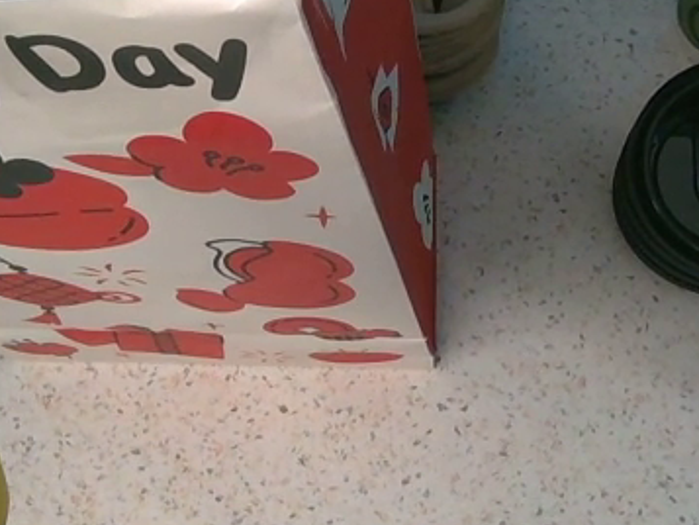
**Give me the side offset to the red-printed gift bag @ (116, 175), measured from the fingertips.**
56 mm to the left

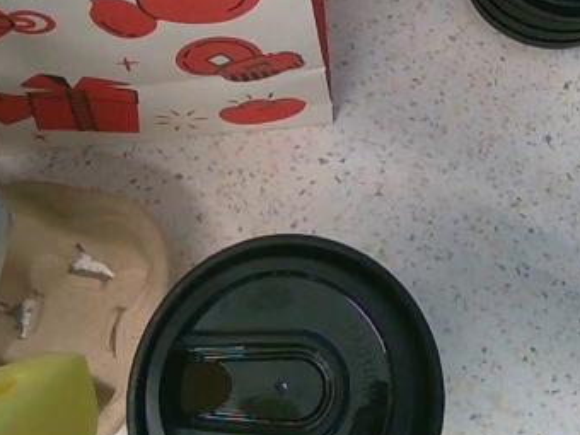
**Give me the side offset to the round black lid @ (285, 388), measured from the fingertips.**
18 mm to the left

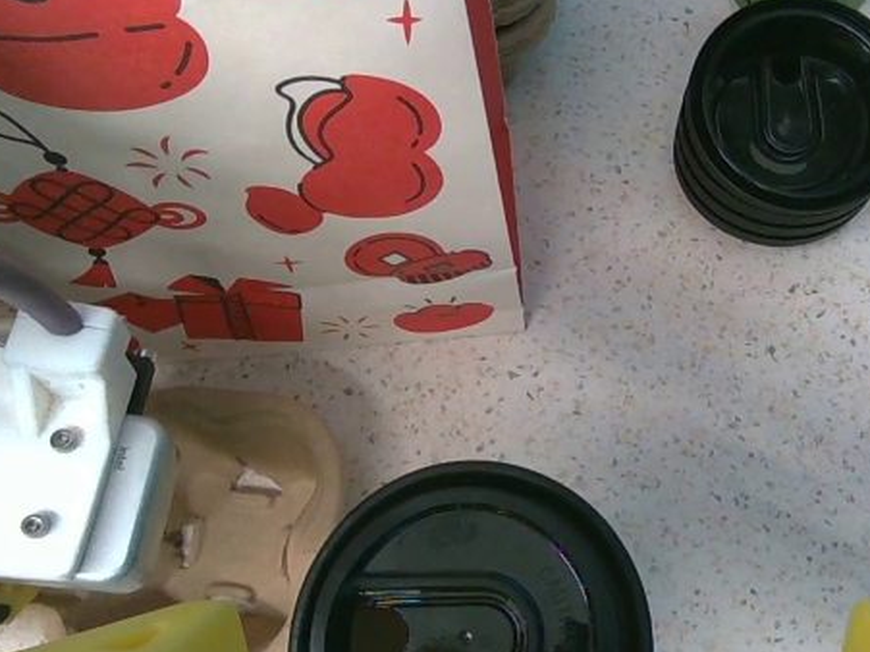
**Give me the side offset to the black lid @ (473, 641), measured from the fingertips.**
15 mm to the left

